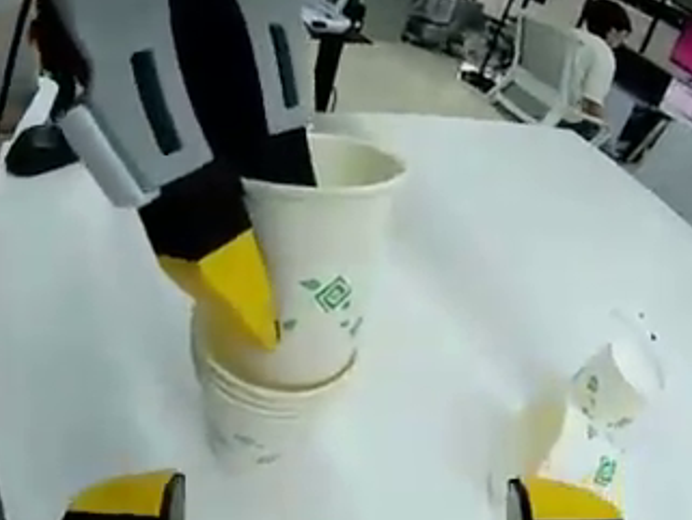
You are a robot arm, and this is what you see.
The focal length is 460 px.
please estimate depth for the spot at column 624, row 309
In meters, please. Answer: Estimated at 0.467 meters.
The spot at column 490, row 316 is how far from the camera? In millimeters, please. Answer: Depth: 391 millimeters.
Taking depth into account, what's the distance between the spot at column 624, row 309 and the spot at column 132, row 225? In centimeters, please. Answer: Around 53.4 centimeters.
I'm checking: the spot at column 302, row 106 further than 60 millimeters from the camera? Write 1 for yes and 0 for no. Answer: 1
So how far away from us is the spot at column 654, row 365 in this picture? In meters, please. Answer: Close to 0.263 meters.
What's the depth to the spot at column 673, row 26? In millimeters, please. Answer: The depth is 3505 millimeters.
